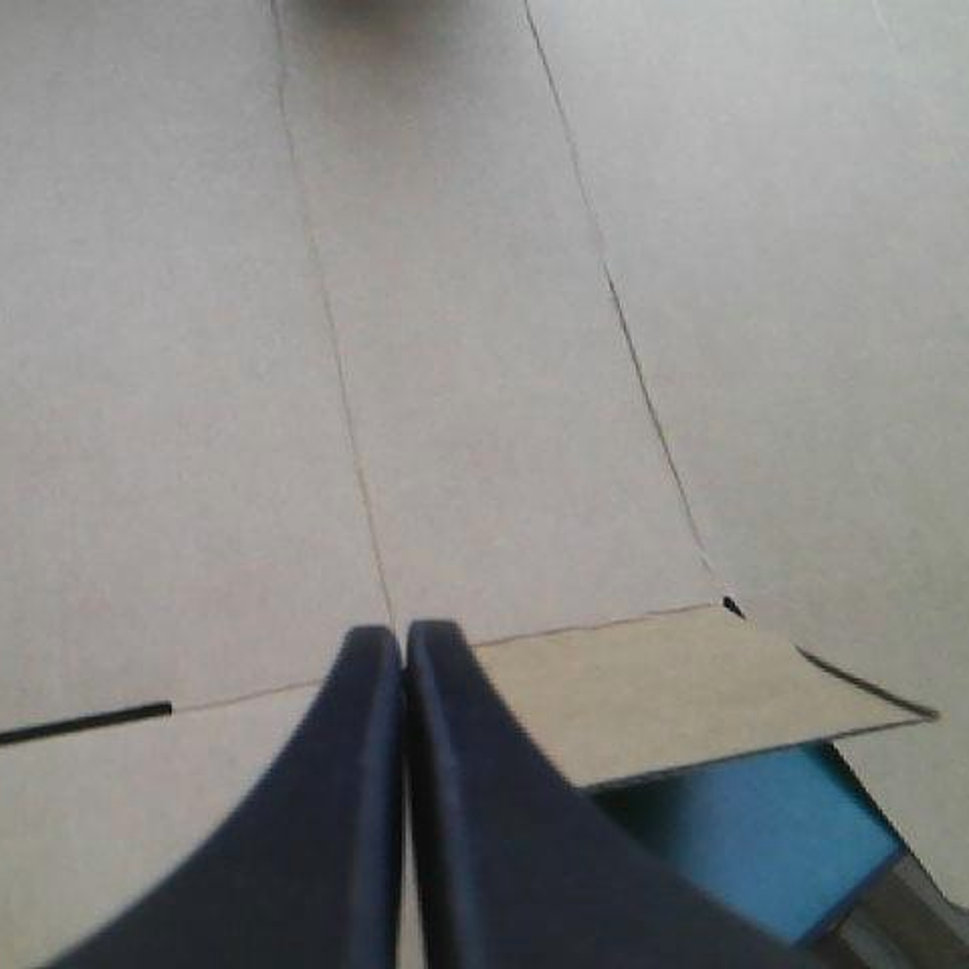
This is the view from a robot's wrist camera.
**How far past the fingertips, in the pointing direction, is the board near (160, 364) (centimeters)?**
21.7 cm

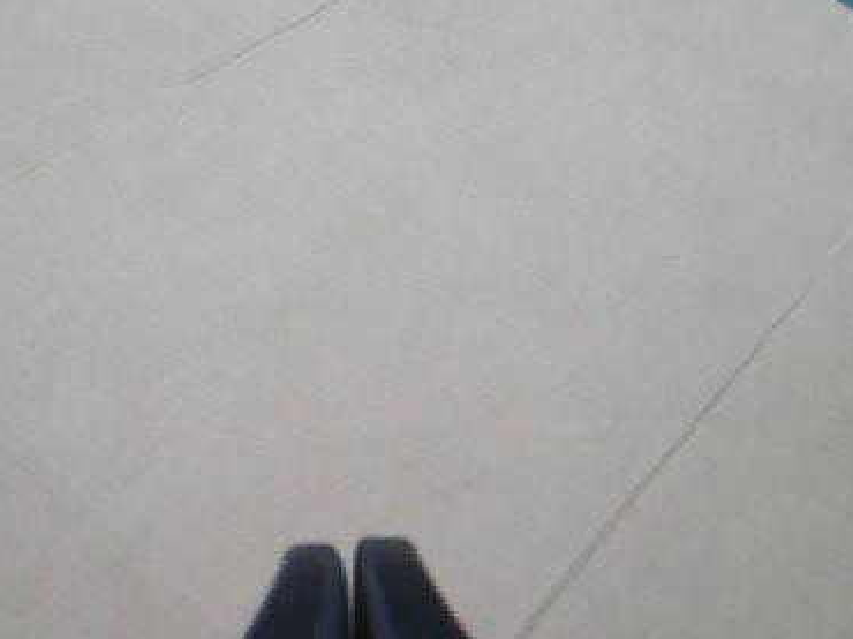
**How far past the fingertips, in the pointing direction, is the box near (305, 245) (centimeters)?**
22.5 cm

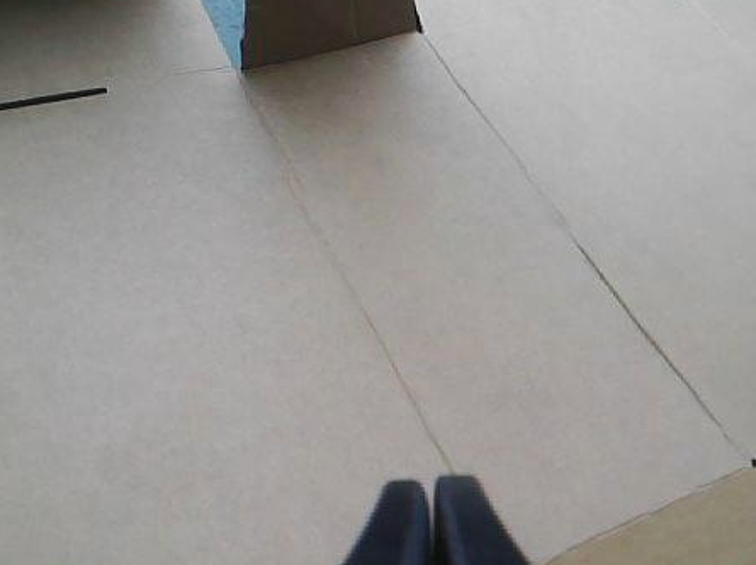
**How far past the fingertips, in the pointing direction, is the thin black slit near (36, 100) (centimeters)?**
28.0 cm

